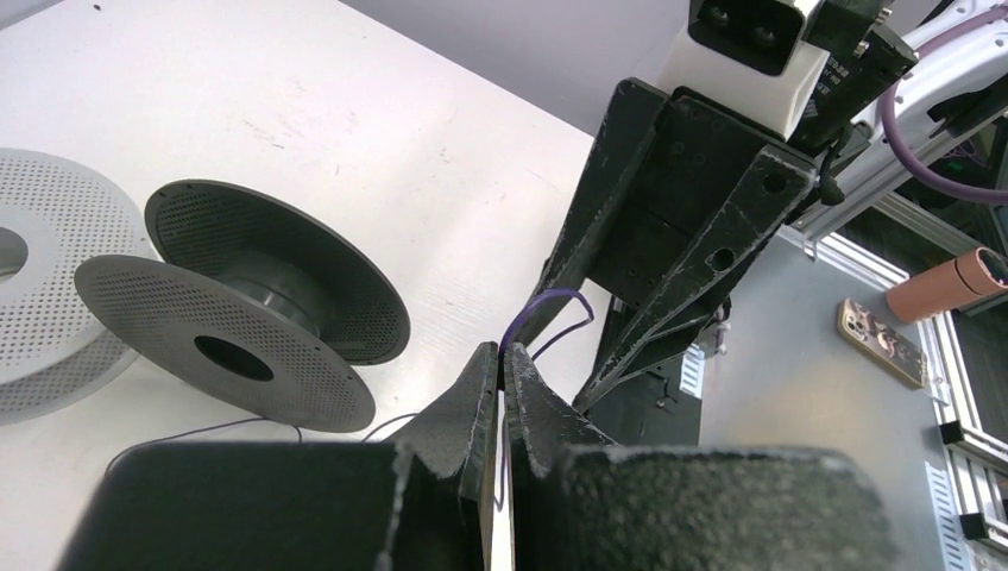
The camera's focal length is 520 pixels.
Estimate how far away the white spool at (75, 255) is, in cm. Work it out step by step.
Real size ≈ 18.4 cm
Endpoints: (75, 163), (75, 401)
Apparent size = 401 - 163 = 238 px
Distance from the camera = focal length * real size / apparent size = 520 * 18.4 / 238 = 40.2 cm
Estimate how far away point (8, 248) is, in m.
0.365
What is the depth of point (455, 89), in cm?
71.4
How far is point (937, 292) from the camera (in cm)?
77.3
